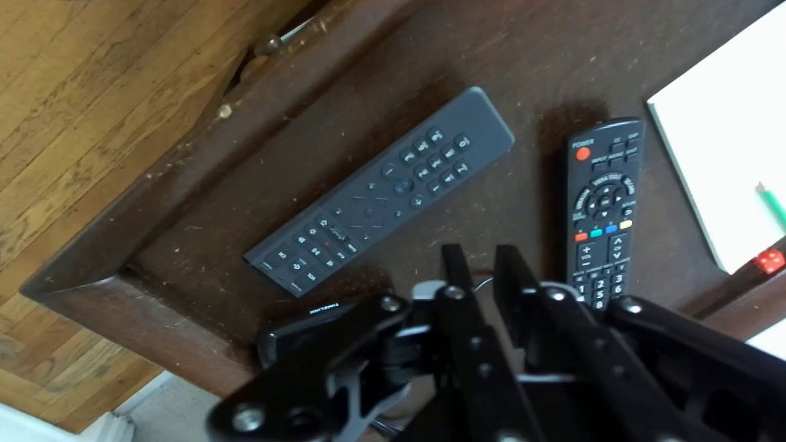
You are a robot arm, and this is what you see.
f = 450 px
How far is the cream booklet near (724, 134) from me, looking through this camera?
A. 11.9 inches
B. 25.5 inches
A. 11.9 inches
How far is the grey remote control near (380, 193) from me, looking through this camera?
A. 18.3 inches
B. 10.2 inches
B. 10.2 inches
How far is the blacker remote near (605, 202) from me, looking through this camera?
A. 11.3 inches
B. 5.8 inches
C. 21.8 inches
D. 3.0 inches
A. 11.3 inches
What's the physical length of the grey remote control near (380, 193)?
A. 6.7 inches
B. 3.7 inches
A. 6.7 inches
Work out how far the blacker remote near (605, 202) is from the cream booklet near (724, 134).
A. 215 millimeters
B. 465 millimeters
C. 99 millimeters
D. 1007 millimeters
C. 99 millimeters
